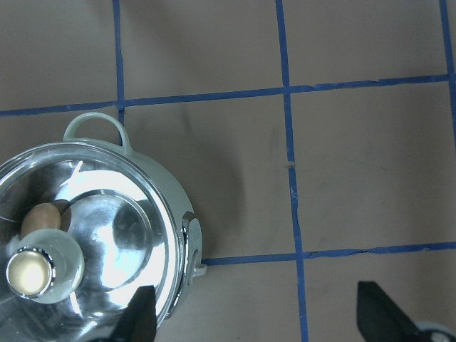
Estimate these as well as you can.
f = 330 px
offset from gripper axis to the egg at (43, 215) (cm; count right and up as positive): -24.2, -2.5
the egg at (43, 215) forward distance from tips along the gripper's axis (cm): 24.6
